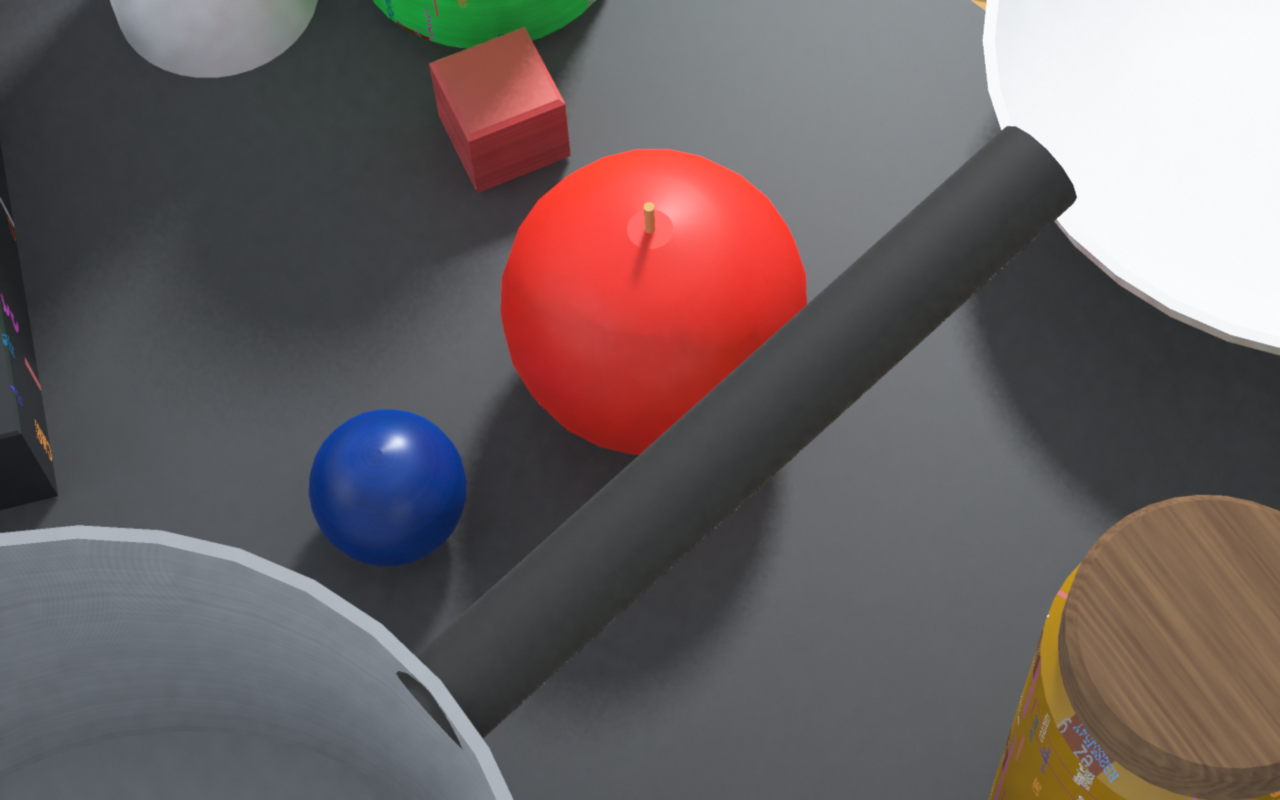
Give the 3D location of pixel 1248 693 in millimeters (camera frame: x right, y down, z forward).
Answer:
(113, 54, 439)

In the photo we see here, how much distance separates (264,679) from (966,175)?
198 millimetres

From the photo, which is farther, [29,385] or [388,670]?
[29,385]

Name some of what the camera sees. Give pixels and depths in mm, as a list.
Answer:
- ball (387,487): 582 mm

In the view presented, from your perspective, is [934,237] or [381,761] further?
[381,761]

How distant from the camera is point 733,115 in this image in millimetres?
674

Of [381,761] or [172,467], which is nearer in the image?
[381,761]

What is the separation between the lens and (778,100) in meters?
0.676

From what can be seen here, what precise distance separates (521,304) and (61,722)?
15.0cm

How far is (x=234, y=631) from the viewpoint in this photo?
52.7cm

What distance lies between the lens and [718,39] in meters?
0.686

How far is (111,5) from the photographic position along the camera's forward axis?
698 millimetres

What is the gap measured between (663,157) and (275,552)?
144 mm

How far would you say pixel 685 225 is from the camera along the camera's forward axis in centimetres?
57.4

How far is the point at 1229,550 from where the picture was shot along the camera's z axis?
1.485 feet

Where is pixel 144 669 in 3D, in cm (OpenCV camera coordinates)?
(-11.6, 6.3, 55.5)

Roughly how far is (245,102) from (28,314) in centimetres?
8.8

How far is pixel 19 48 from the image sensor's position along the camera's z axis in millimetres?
692
